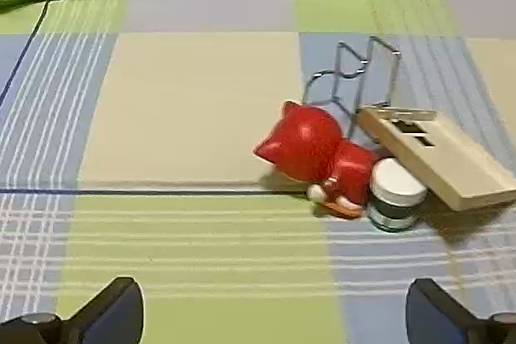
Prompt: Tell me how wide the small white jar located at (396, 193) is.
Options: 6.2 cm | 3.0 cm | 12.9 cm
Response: 3.0 cm

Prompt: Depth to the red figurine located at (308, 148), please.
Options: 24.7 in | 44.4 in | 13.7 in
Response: 13.7 in

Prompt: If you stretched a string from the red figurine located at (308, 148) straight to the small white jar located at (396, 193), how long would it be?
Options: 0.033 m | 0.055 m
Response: 0.055 m

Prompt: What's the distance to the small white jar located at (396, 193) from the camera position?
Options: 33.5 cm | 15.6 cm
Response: 33.5 cm

